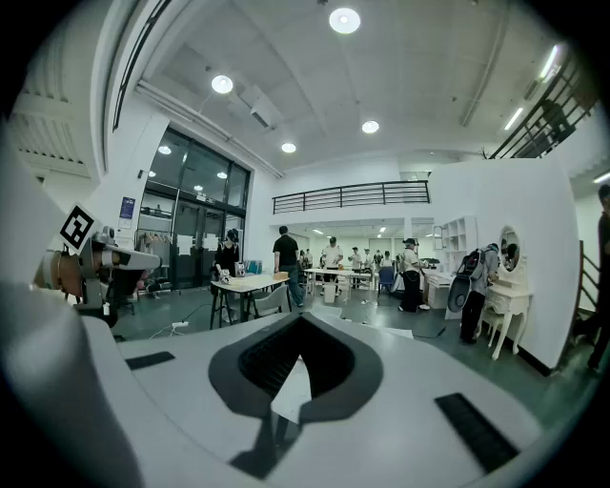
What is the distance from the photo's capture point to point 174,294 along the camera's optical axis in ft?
9.577

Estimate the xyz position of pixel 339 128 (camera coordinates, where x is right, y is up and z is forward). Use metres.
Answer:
(1.444, 4.495, 4.682)

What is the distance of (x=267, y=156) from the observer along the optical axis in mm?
5743

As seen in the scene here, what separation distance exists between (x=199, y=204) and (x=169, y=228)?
1.239 m

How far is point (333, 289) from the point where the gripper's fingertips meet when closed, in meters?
3.478

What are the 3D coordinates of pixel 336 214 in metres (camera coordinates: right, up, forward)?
(1.237, 1.016, 5.113)

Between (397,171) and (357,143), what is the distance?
1910 mm

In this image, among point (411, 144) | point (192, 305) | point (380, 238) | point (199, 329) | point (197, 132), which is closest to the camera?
point (199, 329)

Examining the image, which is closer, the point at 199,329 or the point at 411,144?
the point at 199,329

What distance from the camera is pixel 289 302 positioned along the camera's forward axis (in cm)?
257.3

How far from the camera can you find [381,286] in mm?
4436

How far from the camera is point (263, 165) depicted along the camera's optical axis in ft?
18.884

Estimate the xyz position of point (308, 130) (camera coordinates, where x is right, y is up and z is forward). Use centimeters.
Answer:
(21.4, 444.6, 483.1)

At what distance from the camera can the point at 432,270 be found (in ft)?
9.925

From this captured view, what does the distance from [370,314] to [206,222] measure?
17.147ft

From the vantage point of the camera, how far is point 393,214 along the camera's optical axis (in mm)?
4229

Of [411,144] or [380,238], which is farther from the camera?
[380,238]

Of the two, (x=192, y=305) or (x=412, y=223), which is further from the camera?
(x=412, y=223)

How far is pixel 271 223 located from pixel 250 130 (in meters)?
4.010

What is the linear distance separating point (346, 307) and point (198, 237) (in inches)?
182.22

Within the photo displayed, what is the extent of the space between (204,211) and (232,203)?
122.0 cm

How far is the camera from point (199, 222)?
156.34 inches

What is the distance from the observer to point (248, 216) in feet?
17.945

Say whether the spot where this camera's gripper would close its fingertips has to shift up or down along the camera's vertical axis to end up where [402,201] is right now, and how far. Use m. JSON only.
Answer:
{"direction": "up", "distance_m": 1.476}

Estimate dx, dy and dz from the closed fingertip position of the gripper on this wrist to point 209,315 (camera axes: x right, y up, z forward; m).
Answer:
(-1.747, -1.301, 2.150)

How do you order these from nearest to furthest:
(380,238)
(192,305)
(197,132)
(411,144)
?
(192,305) < (197,132) < (411,144) < (380,238)

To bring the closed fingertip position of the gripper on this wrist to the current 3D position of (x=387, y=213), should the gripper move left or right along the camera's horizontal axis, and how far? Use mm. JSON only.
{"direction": "right", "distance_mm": 2801}
